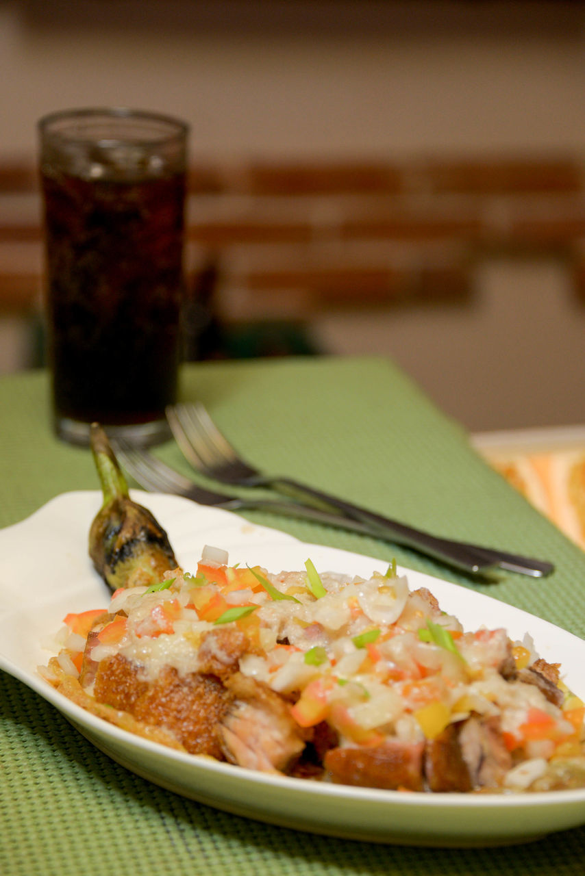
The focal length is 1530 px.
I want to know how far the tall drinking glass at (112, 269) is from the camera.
69 cm
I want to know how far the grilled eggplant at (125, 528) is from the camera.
55 cm
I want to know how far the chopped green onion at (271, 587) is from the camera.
49 cm
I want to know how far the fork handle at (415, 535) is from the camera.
61 cm
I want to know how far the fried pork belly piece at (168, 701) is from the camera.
46 cm
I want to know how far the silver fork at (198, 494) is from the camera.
66 cm
